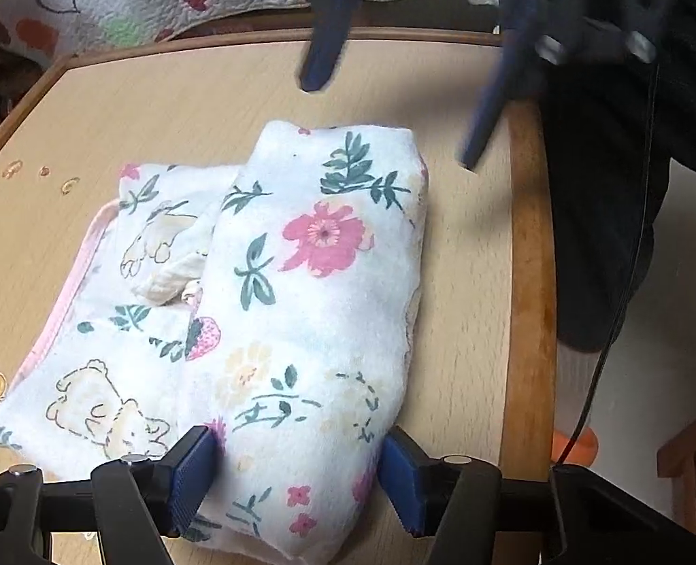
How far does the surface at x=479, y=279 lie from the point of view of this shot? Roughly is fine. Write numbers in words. Twenty centimetres
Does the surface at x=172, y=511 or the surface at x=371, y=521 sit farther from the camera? The surface at x=371, y=521
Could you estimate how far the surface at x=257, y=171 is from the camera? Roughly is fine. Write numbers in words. Nineteen centimetres
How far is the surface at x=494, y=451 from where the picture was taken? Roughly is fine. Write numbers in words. Sixteen centimetres
